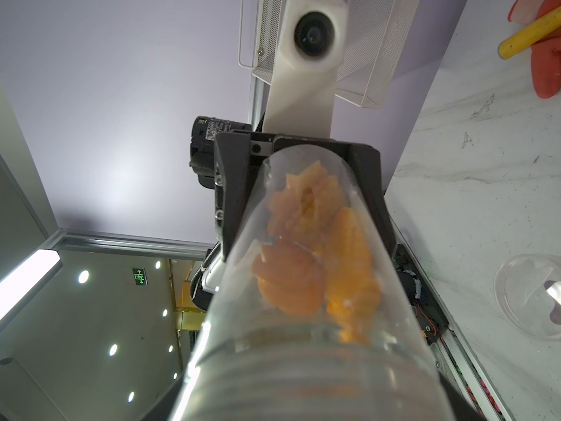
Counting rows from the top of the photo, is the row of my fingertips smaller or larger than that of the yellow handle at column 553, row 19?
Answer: larger
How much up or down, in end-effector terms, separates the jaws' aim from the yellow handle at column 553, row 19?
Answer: 0.149 metres up
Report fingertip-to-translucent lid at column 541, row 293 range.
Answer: 0.213 metres
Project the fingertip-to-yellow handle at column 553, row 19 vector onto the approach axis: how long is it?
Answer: 0.296 metres
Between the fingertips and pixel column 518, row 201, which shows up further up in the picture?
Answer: pixel column 518, row 201
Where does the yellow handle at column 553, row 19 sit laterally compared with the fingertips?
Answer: 0.302 metres right
